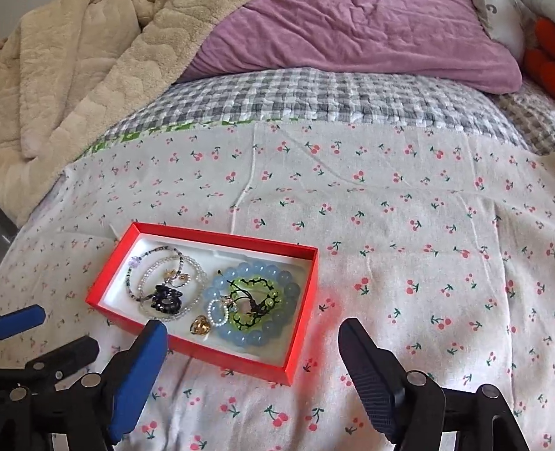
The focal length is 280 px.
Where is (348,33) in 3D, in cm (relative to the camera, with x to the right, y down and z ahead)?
(15.0, -39.1, 45.9)

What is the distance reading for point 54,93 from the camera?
18.96 inches

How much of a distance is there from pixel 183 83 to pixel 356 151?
46.9 centimetres

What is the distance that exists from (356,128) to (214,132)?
7.42 inches

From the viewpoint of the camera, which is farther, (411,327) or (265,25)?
(265,25)

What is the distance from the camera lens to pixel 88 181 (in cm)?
41.7

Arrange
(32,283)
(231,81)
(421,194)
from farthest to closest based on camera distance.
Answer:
(231,81), (32,283), (421,194)

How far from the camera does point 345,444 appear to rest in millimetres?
141

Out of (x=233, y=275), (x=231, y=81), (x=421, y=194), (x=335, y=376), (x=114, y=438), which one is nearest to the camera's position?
(x=114, y=438)

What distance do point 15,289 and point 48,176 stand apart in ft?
0.866

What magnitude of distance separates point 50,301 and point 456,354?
17.14 inches

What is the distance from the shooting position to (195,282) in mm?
218

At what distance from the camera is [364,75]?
0.460 m

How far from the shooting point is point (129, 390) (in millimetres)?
61

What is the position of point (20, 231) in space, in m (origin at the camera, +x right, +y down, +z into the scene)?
(-0.617, -0.003, 0.464)

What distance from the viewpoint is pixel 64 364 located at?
103 millimetres

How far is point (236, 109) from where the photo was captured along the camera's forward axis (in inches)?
15.33

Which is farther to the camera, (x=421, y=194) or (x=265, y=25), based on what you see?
(x=265, y=25)

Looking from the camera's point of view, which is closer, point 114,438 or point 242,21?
point 114,438

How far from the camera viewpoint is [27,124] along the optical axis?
468mm

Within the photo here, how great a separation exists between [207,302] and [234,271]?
32 mm

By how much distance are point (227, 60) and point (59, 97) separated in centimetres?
44.4

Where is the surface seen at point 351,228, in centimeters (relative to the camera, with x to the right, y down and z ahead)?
(7.1, 0.2, 26.4)
